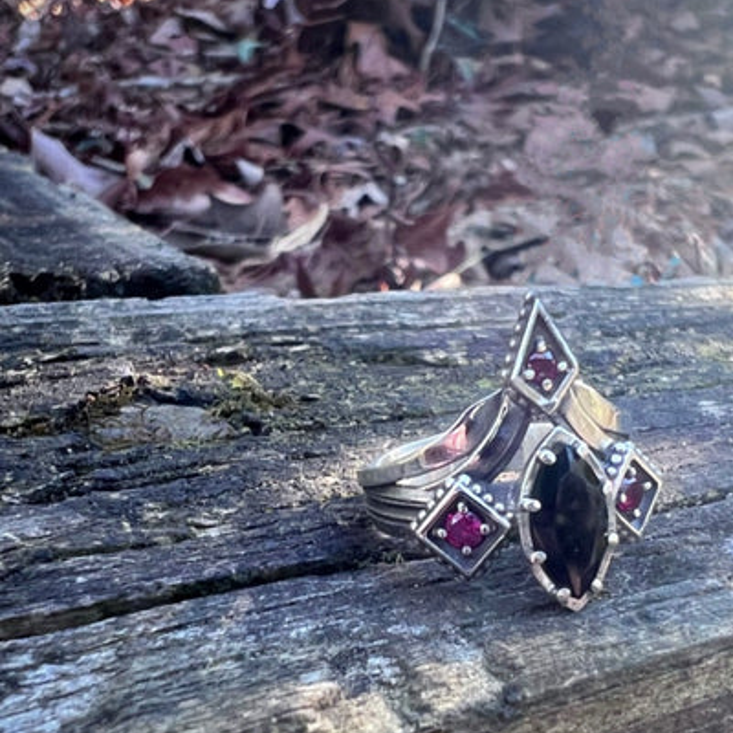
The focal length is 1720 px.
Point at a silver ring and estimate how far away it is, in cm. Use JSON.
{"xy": [523, 475], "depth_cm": 13.4}
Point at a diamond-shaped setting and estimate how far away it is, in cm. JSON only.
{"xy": [541, 358], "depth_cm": 13.8}
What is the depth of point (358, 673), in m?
0.117
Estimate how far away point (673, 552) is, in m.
0.135
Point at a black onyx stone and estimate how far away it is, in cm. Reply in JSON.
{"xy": [570, 519], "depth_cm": 12.9}
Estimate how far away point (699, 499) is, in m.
0.142
